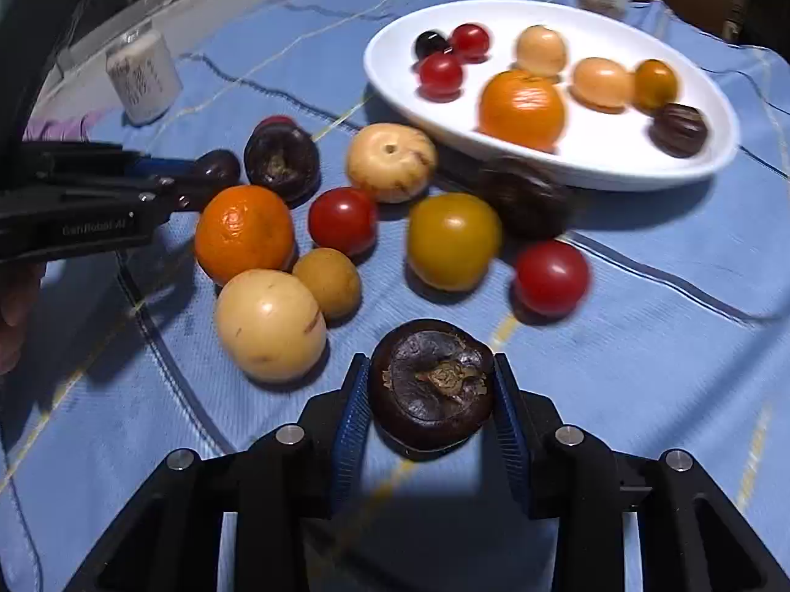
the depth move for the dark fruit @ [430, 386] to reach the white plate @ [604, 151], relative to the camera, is farther
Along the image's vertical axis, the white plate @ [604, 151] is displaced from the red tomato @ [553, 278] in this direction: up.
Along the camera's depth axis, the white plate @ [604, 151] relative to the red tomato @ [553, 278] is farther.
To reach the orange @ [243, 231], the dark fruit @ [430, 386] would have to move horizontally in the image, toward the left.
